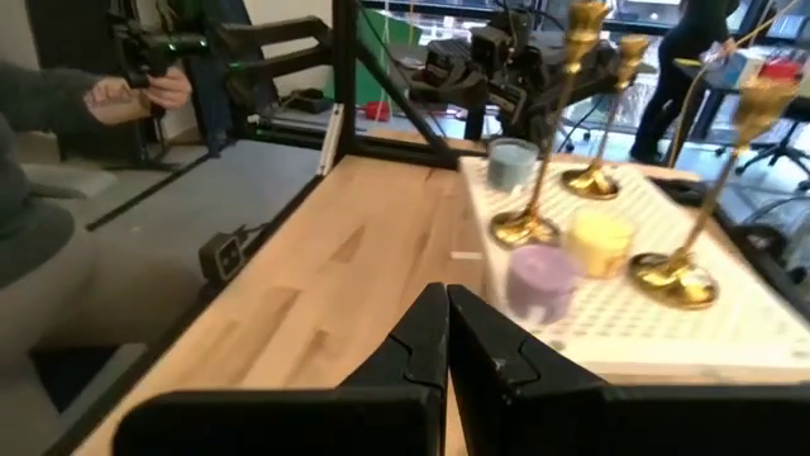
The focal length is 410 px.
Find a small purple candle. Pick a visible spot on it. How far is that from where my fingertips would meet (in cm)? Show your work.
Where the fingertips would meet: at (452, 298), depth ≈ 10.9 cm
Small purple candle: at (544, 271), depth ≈ 28.0 cm
Forward = object depth - fingertip depth = 28.0 - 10.9 = 17.1 cm
Right of the fingertips ≈ 8.0 cm
Down from the fingertips ≈ 1.1 cm
Straight-line distance = √(forward² + right² + down²) = √(17.1² + 8.0² + 1.1²) = 18.9 cm
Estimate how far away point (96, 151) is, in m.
2.661
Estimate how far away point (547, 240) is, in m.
0.363
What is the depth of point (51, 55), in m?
2.268
